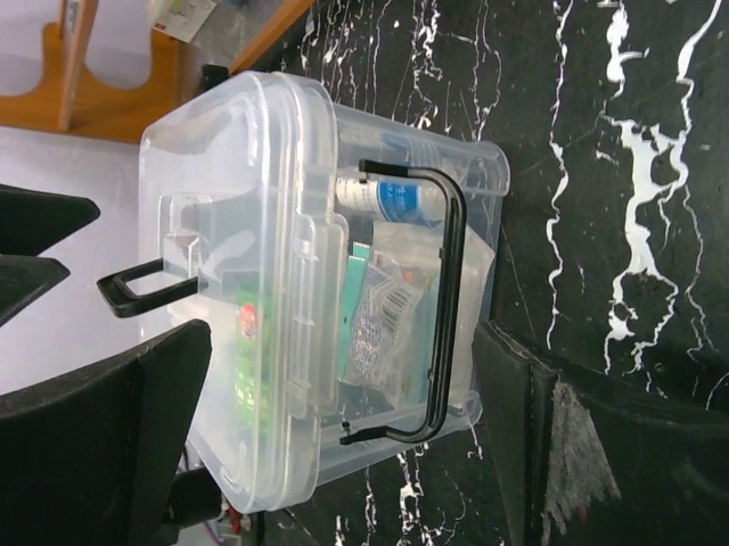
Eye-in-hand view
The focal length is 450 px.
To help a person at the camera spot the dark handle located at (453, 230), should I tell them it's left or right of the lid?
Right
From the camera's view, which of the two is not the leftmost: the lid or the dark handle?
The dark handle
